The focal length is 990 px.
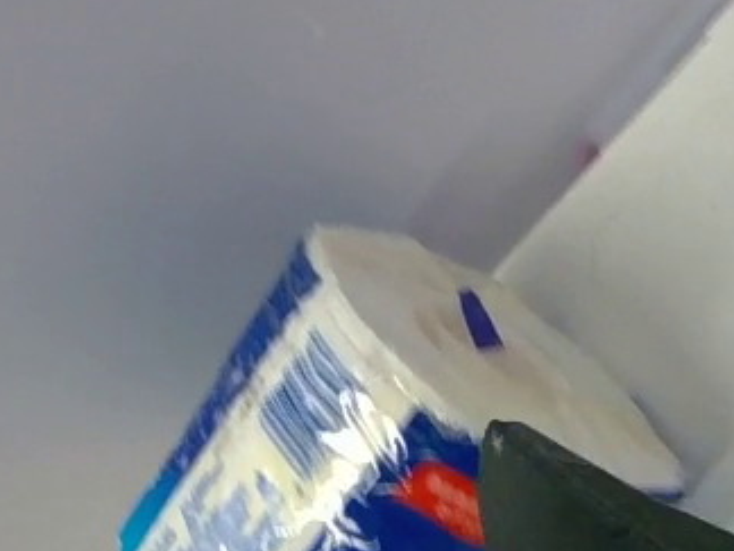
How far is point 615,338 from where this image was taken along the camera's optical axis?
295 millimetres

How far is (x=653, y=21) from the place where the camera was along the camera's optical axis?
11.77 inches

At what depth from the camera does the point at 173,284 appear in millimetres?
302

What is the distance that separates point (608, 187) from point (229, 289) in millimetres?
120

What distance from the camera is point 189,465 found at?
24.8 centimetres

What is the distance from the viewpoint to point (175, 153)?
0.878 ft

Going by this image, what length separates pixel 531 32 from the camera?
28.5 cm

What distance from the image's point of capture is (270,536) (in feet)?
0.72

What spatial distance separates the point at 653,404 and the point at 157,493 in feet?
0.45

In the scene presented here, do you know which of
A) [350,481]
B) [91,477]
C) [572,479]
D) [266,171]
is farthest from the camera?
[91,477]

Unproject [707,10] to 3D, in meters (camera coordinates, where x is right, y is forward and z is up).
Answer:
(0.097, 0.301, 0.076)

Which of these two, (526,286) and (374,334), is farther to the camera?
(526,286)

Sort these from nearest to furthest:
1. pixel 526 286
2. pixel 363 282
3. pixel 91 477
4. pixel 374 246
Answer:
pixel 363 282 → pixel 374 246 → pixel 526 286 → pixel 91 477

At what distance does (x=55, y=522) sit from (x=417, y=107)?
0.21m

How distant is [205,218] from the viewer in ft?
0.94

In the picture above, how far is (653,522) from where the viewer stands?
10.3cm

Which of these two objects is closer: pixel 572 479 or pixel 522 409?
pixel 572 479

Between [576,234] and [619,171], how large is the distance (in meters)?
0.02

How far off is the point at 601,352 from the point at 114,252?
5.71 inches

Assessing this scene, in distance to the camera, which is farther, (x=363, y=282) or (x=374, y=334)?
(x=363, y=282)

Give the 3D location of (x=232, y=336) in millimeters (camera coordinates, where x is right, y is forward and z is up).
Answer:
(-46, 327, -21)

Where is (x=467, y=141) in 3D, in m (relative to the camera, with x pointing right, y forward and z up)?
(0.029, 0.306, 0.040)
